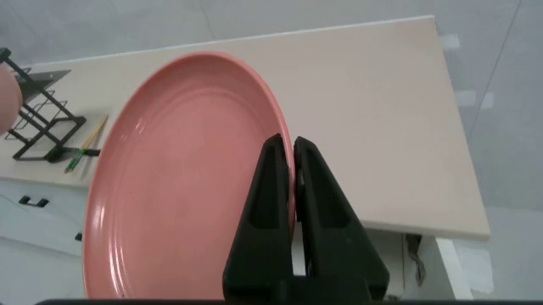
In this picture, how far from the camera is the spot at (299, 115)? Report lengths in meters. ~0.52 meters
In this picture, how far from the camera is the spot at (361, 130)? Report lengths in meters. ~0.45 meters
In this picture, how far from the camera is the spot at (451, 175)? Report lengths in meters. ~0.36 meters
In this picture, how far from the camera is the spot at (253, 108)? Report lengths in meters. ~0.14 meters
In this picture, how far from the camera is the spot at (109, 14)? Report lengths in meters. ~0.93 meters
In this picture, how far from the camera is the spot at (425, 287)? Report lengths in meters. ~0.39 meters
